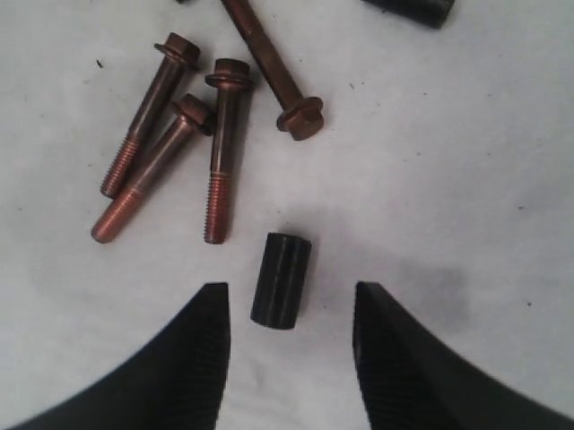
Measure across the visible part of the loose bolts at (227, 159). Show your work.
True span: about 6.6 cm
Opposite edges: (227, 233), (228, 59)
Span in the image = sqrt((228 - 227)^2 + (233 - 59)^2) = 174 px
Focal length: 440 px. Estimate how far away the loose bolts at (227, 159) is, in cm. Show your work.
Distance = focal length * true span / span in the image = 440 * 6.6 / 174 = 16.7 cm
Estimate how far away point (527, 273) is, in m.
0.155
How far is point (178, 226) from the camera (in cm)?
17.7
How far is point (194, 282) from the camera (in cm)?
17.5
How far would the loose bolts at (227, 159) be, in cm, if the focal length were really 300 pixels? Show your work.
Distance = focal length * true span / span in the image = 300 * 6.6 / 174 = 11.4 cm
